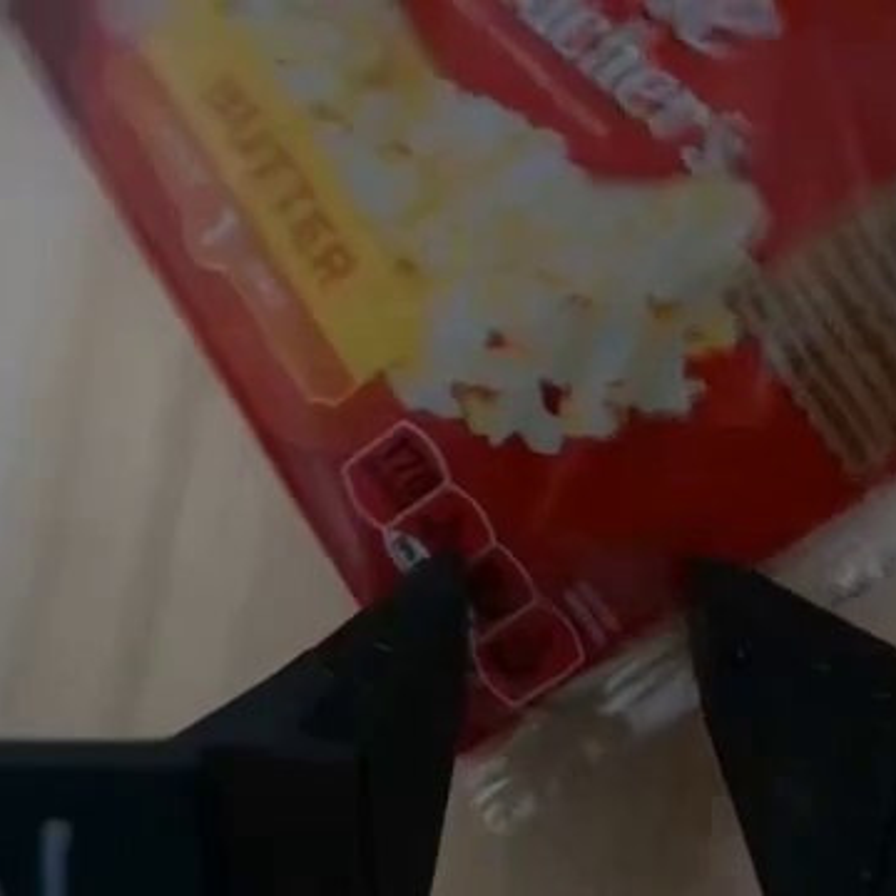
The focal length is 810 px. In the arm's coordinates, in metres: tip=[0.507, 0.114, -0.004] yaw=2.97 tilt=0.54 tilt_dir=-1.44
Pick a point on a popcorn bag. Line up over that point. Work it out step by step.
Popcorn bag: at (625, 262)
Going straight down, the gripper lands at: (593, 597)
Gap right in the image ≈ 0.006 m
Gap up in the image ≈ 0.043 m
Image right, in the arm's axes = (cos(yaw), sin(yaw)) = (cos(2.97), sin(2.97)) = (-0.985, 0.171)
Image up, in the arm's axes = (-sin(yaw), cos(yaw)) = (-0.171, -0.985)
Move = gap right × image right + gap up × image up = 0.006 × (-0.985, 0.171) + 0.043 × (-0.171, -0.985) = (-0.013, -0.041) m
Target = tip + move = (0.507, 0.114) + (-0.013, -0.041) = (0.494, 0.073) m
Distance to move = √((-0.013)² + (-0.041)²) = 0.043 m
Lined up before the move (within 0.02 m)? 0.043 ≥ 0.02, so no
